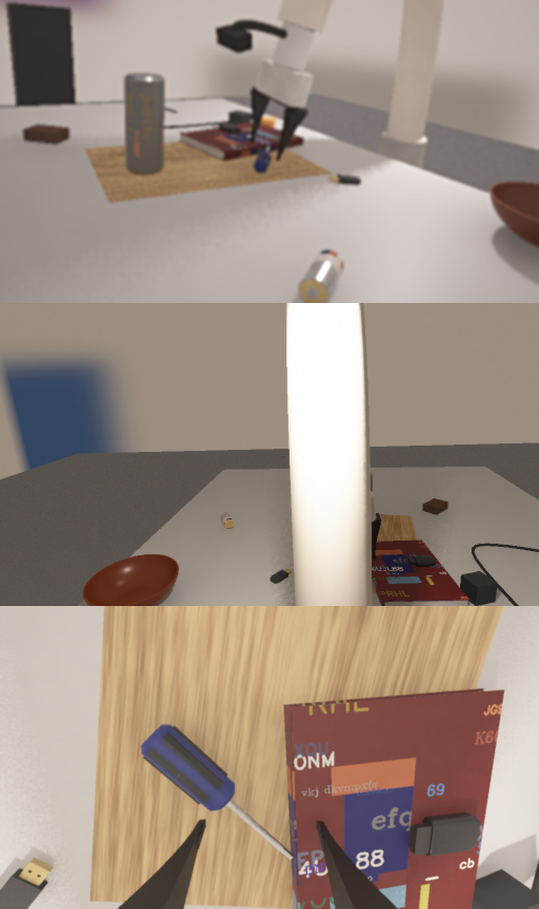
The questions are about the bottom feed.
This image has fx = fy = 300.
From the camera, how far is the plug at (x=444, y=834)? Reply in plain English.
I'd say 0.190m.

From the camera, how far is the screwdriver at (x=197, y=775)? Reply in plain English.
I'd say 0.159m.

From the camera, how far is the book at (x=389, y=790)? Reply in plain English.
I'd say 0.187m.

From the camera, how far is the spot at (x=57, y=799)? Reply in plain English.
I'd say 0.173m.

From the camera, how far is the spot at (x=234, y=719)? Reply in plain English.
I'd say 0.176m.

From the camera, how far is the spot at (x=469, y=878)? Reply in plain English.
I'd say 0.218m.

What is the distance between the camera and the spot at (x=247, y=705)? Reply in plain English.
Approximately 0.175m.

